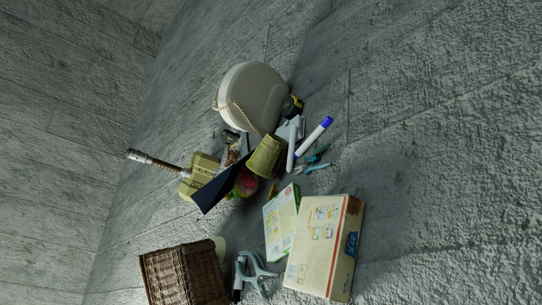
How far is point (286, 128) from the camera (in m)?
1.106
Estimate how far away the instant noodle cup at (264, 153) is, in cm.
109.4
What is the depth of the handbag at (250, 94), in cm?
118.7
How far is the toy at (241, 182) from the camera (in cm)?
119.8
